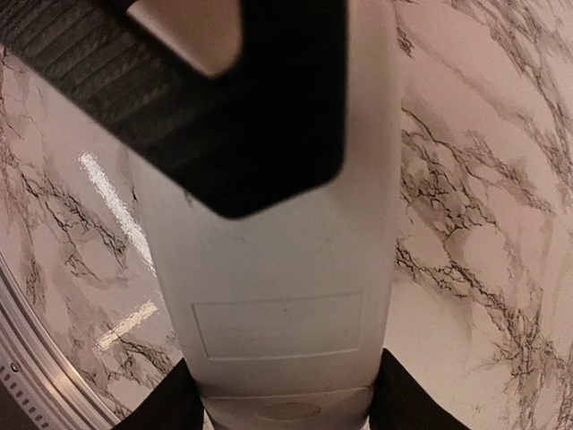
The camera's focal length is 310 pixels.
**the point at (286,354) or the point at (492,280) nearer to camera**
the point at (286,354)

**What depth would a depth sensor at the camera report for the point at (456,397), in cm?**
21.3 cm

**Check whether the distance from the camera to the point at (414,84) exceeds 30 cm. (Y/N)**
N

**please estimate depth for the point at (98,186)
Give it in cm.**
20.3 cm

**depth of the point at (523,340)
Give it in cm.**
21.3 cm

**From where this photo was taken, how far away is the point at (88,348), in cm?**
20.6 cm

